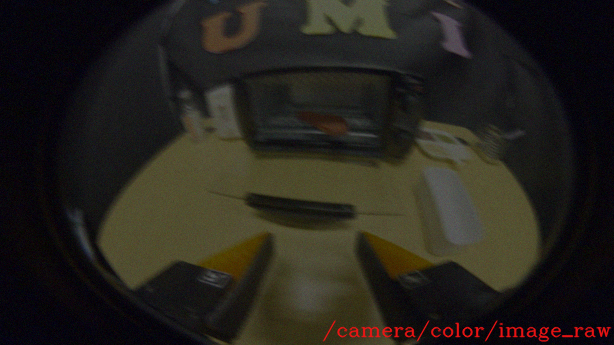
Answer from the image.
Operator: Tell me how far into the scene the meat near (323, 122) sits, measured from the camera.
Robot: roughly 32.5 cm
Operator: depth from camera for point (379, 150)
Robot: roughly 30.3 cm
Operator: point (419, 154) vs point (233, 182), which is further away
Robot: point (419, 154)
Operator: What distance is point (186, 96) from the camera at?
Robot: roughly 36.3 cm
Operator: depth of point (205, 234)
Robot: roughly 19.3 cm
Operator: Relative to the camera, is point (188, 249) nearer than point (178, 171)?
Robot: yes
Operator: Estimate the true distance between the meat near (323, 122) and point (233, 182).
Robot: roughly 21.4 cm
